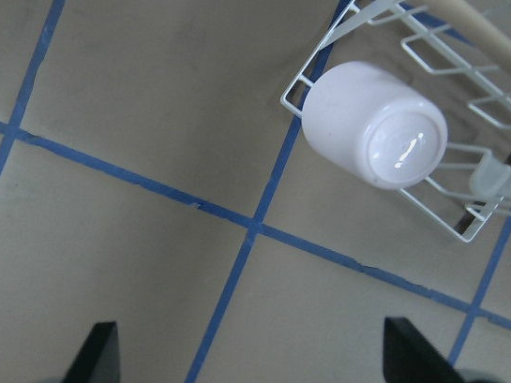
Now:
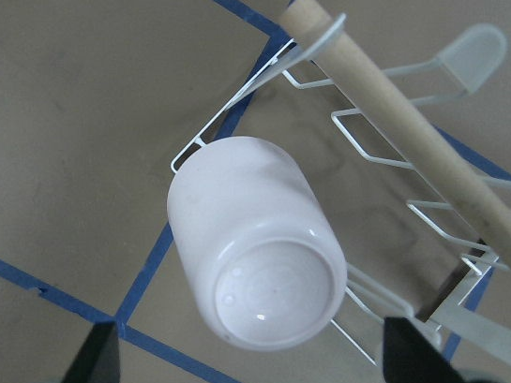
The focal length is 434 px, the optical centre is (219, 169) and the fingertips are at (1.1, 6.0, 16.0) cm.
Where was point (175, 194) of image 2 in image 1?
[313, 107]
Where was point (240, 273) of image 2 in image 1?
[380, 139]
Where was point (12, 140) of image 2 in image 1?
[164, 97]
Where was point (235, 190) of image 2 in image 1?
[365, 91]
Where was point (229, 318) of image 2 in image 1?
[377, 167]
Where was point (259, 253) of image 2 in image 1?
[391, 123]
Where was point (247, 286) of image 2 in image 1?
[385, 146]
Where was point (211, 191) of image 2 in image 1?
[346, 97]
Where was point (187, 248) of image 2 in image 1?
[339, 133]
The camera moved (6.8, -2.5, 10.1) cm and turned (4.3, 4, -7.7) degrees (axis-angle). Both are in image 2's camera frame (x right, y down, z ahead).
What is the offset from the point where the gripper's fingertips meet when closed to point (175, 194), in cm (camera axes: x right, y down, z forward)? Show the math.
Same point in image 1: (313, 107)
Lens distortion: small
Corrected for the turn = (313, 107) rotated by (-4.3, -4, 7.7) degrees = (286, 151)
Shift in x = 286 - 175 = 111 px
Pixels from centre = 286 - 219 = 67 px
Depth = (focal length × move right - pixels from centre × move ahead) / shift = (434 × 6.8 - 67 × 10.1) / 111 = (2951.2 - 676.7) / 111 = 2274.5 / 111 = 20.5 cm
Right of the camera = (x - centre x) × depth / focal length = (175 - 219) × 20.5 / 434 = -2.1 cm
Down from the camera = (y - centre y) × depth / focal length = (194 - 169) × 20.5 / 434 = 1.2 cm
From the fingertips = (right, down, depth) - fingertips = (-2.1, 1.2, 20.5) - (1.1, 6.0, 16.0) = (-3.2, -4.8, 4.5) cm
Between the fingers? no
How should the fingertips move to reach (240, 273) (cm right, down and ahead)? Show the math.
Same point in image 1: (380, 139)
Lens distortion: small
Corrected for the turn = (380, 139) rotated by (-4.3, -4, 7.7) degrees = (347, 191)
Shift in x = 347 - 240 = 107 px
Pixels from centre = 347 - 219 = 128 px
Depth = (focal length × move right - pixels from centre × move ahead) / shift = (434 × 6.8 - 128 × 10.1) / 107 = (2951.2 - 1292.8) / 107 = 1658.4 / 107 = 15.5 cm
Right of the camera = (x - centre x) × depth / focal length = (240 - 219) × 15.5 / 434 = 0.8 cm
Down from the camera = (y - centre y) × depth / focal length = (273 - 169) × 15.5 / 434 = 3.7 cm
From the fingertips = (right, down, depth) - fingertips = (0.8, 3.7, 15.5) - (1.1, 6.0, 16.0) = (-0.3, -2.3, -0.5) cm
Between the fingers? no
